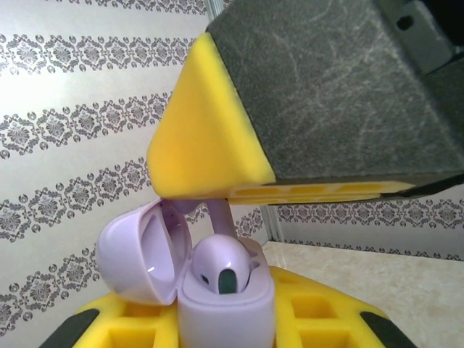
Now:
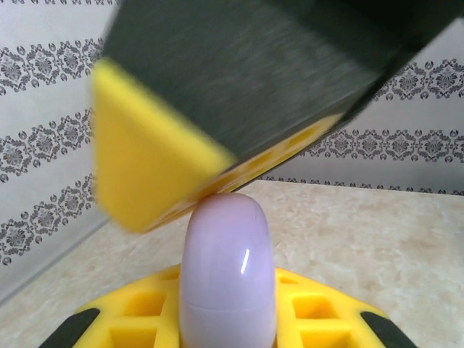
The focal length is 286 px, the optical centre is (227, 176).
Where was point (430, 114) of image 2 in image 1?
out of view
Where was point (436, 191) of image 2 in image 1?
out of view
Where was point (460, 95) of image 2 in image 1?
out of view
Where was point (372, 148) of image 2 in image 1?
out of view
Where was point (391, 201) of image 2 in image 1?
out of view
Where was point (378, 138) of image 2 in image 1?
out of view
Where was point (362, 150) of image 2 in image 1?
out of view
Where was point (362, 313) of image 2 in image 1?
on the gripper
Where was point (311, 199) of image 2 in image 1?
[417, 273]
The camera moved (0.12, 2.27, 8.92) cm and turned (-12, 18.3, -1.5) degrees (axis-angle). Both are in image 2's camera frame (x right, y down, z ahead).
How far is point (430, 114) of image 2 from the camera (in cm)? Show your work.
In image 1: out of view, so can't triangulate
Depth by eye ≈ 55.1 cm
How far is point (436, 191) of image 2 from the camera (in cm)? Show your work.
In image 1: out of view, so can't triangulate
Depth by eye ≈ 60.9 cm
